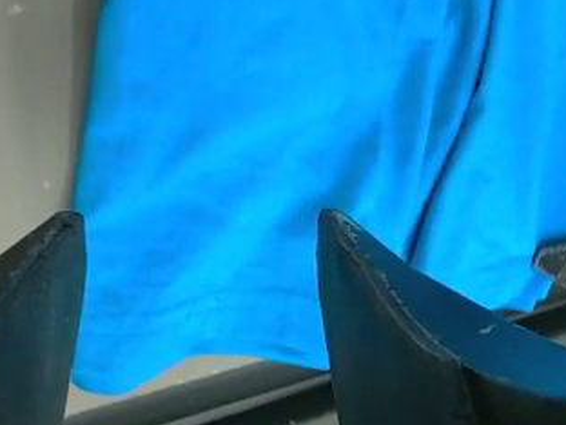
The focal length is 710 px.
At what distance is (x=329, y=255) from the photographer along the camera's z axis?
13.6 cm

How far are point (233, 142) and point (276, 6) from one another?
4.3 centimetres

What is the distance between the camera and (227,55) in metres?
0.201

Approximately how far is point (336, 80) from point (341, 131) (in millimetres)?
19

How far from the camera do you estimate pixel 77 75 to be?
0.601 feet

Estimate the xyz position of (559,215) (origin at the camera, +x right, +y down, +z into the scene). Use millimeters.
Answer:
(116, 0, 318)

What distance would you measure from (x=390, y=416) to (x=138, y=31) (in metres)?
0.124

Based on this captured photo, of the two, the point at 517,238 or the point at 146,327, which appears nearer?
the point at 146,327

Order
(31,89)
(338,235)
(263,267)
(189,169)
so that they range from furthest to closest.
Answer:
(263,267) → (189,169) → (31,89) → (338,235)

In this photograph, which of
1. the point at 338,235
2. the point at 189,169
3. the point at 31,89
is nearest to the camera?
the point at 338,235

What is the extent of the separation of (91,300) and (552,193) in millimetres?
197

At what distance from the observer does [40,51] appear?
17.5 centimetres

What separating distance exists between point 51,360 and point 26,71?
9.1 cm

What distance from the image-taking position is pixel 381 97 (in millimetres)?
239

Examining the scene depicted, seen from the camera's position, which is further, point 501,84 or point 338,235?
point 501,84

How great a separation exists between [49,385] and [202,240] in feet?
0.379

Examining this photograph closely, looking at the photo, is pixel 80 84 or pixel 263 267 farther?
pixel 263 267

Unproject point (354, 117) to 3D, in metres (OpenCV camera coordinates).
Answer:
(0.023, -0.032, 0.237)

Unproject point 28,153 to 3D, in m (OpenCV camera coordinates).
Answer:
(-0.070, -0.016, 0.187)

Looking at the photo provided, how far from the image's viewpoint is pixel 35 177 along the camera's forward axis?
0.192 m

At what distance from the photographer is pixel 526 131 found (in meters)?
0.283

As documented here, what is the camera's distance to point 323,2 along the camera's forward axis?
0.685ft

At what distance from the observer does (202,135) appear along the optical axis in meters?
0.210
